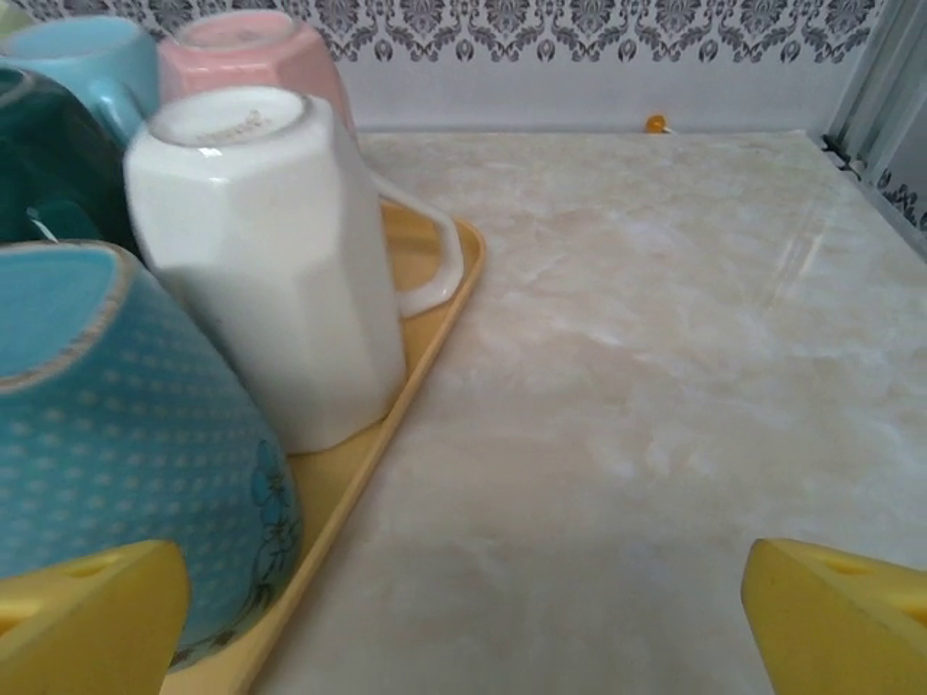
Swinging the camera left or right: which one points it more away from the light blue mug at (x=102, y=57)? Answer: Right
Nudging the light blue mug at (x=102, y=57) sideways with fingers on its left side in the camera's view: toward the gripper or away from the gripper? Answer: Toward the gripper
